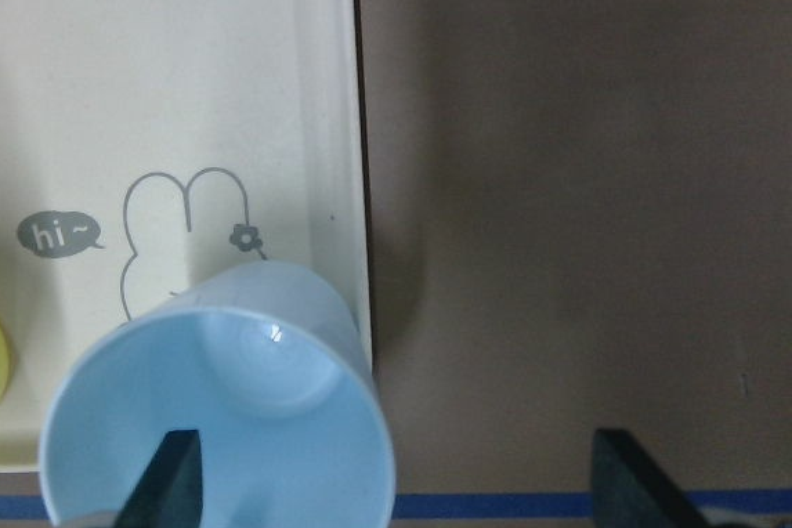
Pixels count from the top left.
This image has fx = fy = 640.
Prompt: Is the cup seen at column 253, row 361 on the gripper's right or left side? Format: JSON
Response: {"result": "left"}

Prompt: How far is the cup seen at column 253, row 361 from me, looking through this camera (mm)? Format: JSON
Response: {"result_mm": 221}

